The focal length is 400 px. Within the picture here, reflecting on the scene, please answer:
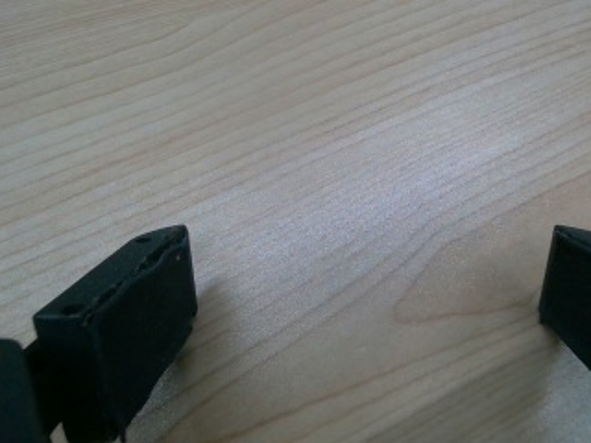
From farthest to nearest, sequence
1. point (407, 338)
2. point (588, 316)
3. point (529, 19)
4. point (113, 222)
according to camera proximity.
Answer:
point (529, 19), point (113, 222), point (407, 338), point (588, 316)

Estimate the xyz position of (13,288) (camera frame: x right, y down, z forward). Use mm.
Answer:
(-72, 17, 109)

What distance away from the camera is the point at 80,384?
2.46 inches

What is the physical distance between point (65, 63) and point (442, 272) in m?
0.145

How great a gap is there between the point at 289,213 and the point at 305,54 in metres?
0.064

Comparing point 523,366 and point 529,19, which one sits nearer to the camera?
point 523,366

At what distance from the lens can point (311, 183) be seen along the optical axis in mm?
118

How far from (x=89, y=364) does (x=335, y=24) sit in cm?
13.7

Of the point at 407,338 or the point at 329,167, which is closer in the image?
the point at 407,338

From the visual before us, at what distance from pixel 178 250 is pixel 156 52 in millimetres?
97

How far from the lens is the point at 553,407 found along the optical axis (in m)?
0.086

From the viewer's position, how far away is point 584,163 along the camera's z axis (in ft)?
0.374

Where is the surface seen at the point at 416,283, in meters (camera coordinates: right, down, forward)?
(0.031, 0.016, 0.101)

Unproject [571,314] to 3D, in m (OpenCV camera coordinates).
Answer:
(0.055, 0.019, 0.075)

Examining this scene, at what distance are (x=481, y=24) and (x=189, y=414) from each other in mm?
159

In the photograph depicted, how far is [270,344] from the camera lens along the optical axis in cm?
9.8

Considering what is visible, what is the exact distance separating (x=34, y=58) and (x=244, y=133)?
8.6cm

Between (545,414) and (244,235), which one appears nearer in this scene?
(545,414)

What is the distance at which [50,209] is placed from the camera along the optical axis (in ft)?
0.393

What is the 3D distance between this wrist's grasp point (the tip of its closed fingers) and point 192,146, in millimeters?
61

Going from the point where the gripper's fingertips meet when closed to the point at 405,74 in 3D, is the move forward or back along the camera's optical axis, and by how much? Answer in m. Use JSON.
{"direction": "forward", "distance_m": 0.023}

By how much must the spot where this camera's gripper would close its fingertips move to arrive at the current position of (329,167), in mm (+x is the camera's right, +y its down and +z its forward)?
(-9, -24, 8)

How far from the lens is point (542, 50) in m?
0.137

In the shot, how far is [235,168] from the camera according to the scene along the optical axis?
0.122m

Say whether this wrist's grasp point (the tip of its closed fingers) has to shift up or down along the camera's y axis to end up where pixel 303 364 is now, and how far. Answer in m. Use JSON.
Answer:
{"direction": "down", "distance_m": 0.026}

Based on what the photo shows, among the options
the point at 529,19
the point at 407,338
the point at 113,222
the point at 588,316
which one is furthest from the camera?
the point at 529,19

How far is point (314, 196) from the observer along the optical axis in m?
0.116
